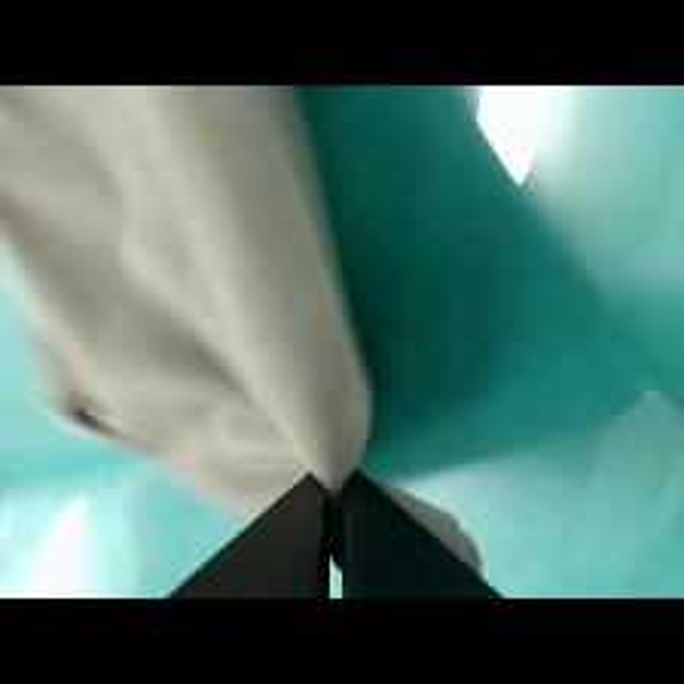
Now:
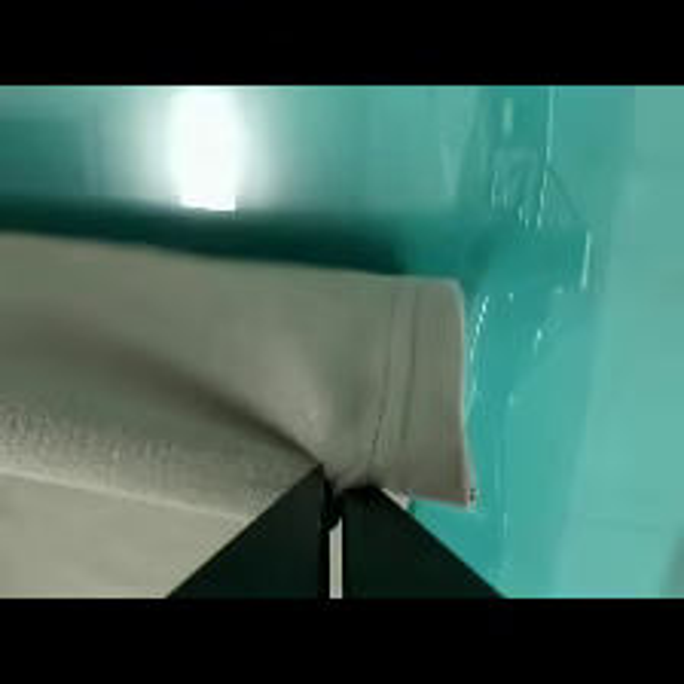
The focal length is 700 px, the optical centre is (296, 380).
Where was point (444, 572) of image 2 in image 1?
on the gripper
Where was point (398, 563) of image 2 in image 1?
on the gripper
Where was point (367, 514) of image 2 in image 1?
on the gripper
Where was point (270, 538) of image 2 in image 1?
on the gripper
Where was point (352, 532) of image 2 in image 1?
on the gripper
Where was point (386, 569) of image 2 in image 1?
on the gripper
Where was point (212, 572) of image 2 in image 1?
on the gripper
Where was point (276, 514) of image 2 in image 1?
on the gripper
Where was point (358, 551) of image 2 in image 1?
on the gripper
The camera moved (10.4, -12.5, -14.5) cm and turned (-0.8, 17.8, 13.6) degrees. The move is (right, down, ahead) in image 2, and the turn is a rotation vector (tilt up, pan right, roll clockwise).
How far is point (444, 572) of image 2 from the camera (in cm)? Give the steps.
Match in image 1: it moves with the camera, so can't triangulate
Estimated depth ≈ 11.0 cm
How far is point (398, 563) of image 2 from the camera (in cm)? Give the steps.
Match in image 1: it moves with the camera, so can't triangulate
Estimated depth ≈ 11.4 cm
